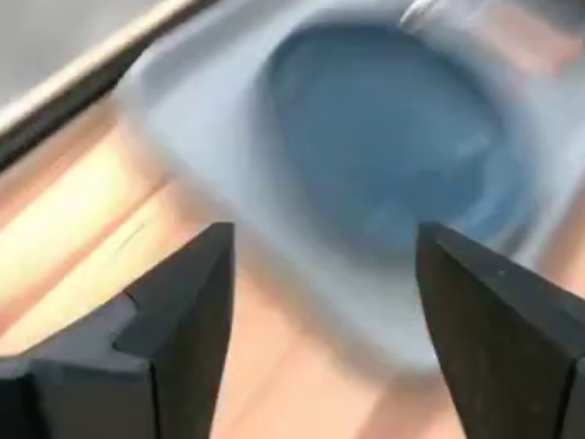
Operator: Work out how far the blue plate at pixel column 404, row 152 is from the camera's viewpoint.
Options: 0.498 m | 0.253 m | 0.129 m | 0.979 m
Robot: 0.498 m
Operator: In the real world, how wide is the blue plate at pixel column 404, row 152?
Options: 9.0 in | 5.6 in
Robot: 9.0 in
